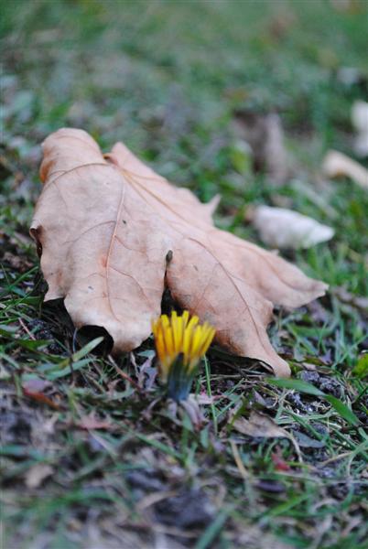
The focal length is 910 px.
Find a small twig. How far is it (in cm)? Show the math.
Position in the image: (239, 461)
Edge pixels: (231, 440), (246, 479)
Apparent span = √((246 - 231)² + (479 - 440)²) = 42 px
Actual span ≈ 1.3 cm
Depth = focal length × actual span / apparent span = 910 × 1.3 / 42 = 28.2 cm
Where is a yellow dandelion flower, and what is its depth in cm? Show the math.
Position in the image: (180, 349)
Edge pixels: (176, 399), (184, 311)
Apparent span = √((184 - 176)² + (399 - 311)²) = 88 px
Actual span ≈ 2.9 cm
Depth = focal length × actual span / apparent span = 910 × 2.9 / 88 = 30.0 cm
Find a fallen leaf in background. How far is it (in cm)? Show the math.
Position in the image: (151, 252)
Edge pixels: (44, 192), (288, 368)
Apparent span = √((288 - 44)² + (368 - 192)²) = 301 px
Actual span ≈ 11.0 cm
Depth = focal length × actual span / apparent span = 910 × 11.0 / 301 = 33.3 cm
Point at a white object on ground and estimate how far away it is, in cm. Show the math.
Position in the image: (288, 228)
Edge pixels: (252, 220), (331, 237)
Apparent span = √((331 - 252)² + (237 - 220)²) = 81 px
Actual span ≈ 4.1 cm
Depth = focal length × actual span / apparent span = 910 × 4.1 / 81 = 46.1 cm
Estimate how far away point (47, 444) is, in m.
0.28
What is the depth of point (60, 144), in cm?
35.3
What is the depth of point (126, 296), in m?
0.32
